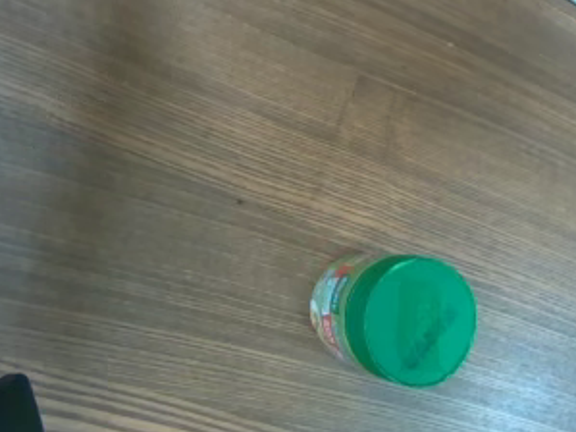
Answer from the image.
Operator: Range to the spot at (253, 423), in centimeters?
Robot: 37.2 cm
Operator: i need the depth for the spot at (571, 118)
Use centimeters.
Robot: 44.7 cm
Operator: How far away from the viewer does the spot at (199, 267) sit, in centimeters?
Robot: 36.7 cm
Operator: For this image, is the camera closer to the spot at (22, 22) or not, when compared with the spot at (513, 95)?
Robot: Yes
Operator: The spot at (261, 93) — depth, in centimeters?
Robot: 38.2 cm
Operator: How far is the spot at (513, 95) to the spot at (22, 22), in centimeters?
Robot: 31.7 cm
